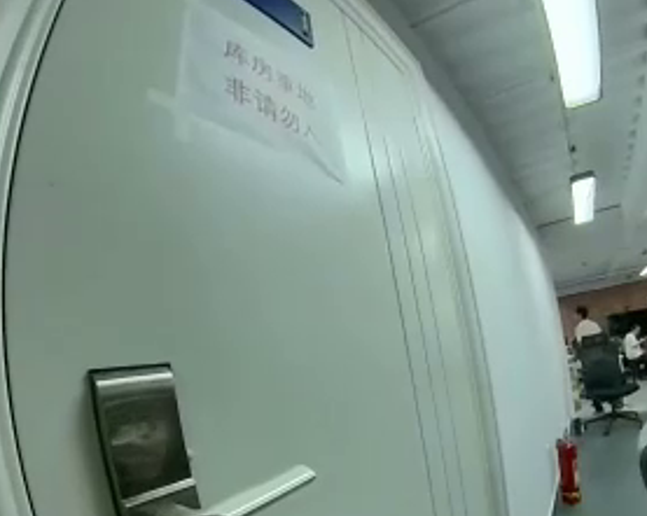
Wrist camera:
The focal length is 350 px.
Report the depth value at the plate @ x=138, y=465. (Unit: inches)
9.2 inches
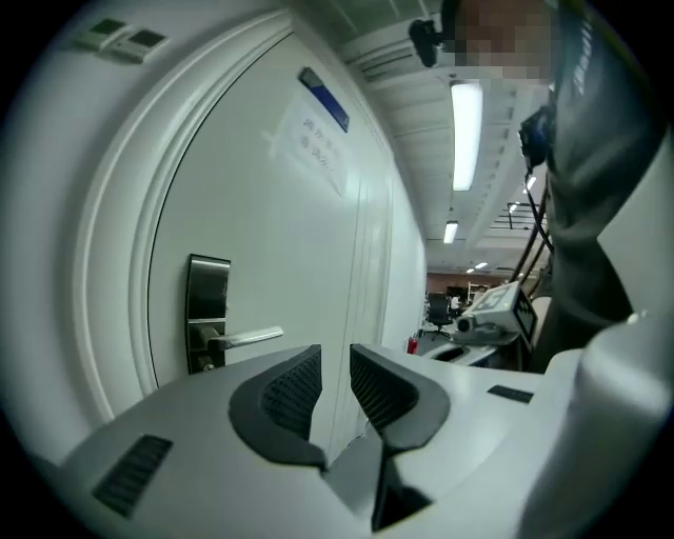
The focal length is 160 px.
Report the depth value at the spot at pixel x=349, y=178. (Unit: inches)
22.9 inches
